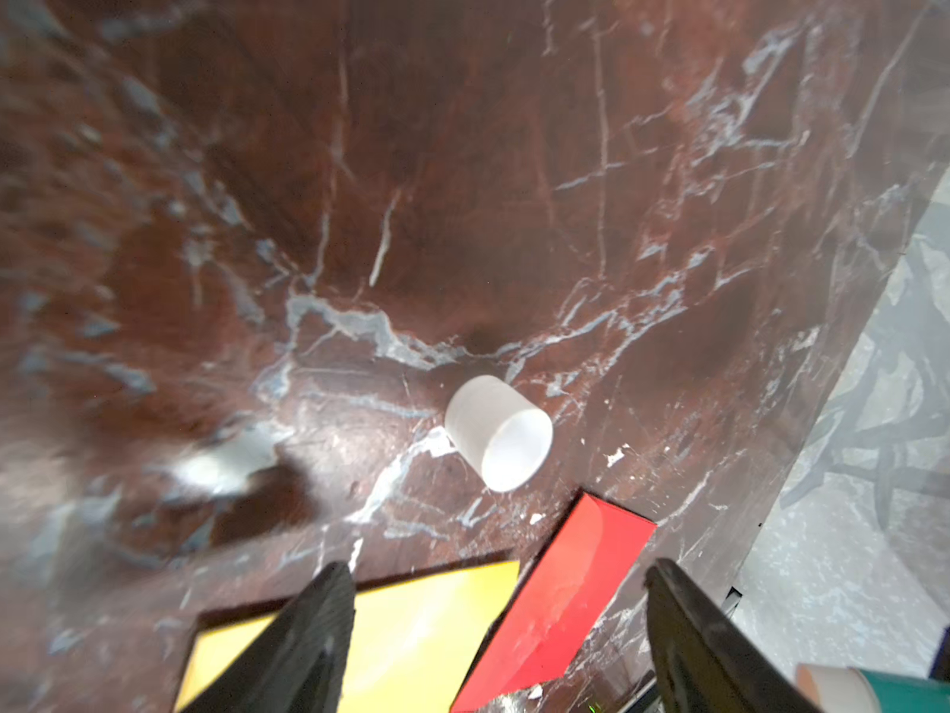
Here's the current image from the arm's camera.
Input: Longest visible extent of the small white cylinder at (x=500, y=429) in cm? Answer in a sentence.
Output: The object referred to as the small white cylinder at (x=500, y=429) is roughly 3.0 centimeters long.
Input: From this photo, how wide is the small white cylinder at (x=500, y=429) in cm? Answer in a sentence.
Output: Measured across, the small white cylinder at (x=500, y=429) comes to 2.2 centimeters.
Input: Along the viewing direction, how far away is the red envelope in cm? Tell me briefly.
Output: The camera depth at the red envelope is 20.2 centimeters.
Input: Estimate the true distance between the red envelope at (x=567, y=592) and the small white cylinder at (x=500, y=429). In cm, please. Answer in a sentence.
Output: The red envelope at (x=567, y=592) and the small white cylinder at (x=500, y=429) sit about 14.2 centimeters from each other.
